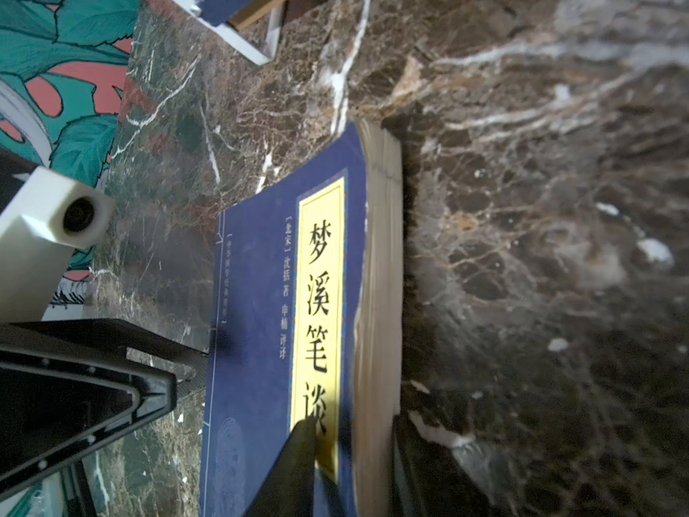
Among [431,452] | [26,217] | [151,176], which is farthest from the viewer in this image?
[151,176]

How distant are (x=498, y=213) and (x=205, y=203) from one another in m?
0.202

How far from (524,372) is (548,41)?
3.52 inches

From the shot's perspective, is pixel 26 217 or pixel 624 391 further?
pixel 26 217

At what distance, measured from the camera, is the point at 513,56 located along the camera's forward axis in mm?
91

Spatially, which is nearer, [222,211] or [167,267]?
[222,211]

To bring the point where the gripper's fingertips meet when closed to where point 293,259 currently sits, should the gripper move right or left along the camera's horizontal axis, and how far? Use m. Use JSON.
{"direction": "left", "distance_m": 0.022}

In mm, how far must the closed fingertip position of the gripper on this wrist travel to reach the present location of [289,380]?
31

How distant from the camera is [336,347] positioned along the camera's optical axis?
9.4cm

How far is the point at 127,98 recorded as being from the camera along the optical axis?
0.425 m

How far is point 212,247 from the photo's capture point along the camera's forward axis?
0.671 ft

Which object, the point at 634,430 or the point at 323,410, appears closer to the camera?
the point at 634,430

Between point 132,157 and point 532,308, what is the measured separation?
1.468 ft

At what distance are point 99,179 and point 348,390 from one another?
23.31 inches

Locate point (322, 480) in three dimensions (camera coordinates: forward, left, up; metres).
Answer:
(0.089, 0.007, -0.065)

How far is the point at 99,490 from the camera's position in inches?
11.59

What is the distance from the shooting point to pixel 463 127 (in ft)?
0.324

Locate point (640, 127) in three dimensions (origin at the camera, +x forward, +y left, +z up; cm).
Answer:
(7.0, -7.2, 3.0)

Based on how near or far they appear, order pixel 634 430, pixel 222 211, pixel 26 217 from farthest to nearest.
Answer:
pixel 222 211 > pixel 26 217 > pixel 634 430

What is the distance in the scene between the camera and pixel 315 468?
92mm

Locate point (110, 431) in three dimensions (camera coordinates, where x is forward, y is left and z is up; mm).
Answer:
(120, 97, -67)

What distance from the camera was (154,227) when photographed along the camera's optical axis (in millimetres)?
286

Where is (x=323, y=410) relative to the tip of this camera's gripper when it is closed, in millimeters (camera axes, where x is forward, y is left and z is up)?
(1, 8, 7)

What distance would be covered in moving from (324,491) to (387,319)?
0.172ft

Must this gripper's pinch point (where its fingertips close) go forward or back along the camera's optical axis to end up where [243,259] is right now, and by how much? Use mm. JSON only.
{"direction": "forward", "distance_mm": 66}

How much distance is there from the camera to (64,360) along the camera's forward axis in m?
0.120

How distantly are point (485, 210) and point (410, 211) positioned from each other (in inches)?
1.04
